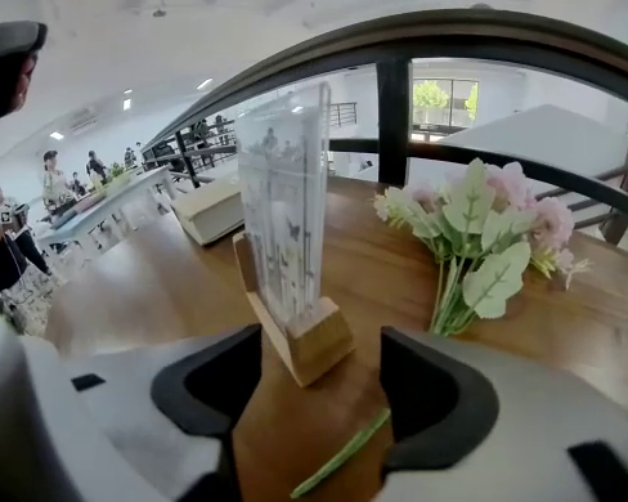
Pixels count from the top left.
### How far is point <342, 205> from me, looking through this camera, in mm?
277

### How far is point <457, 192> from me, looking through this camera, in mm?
134

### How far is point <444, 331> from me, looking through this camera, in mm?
115

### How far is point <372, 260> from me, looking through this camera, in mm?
182

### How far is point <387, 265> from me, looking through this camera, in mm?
173

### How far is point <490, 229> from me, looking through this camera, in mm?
113

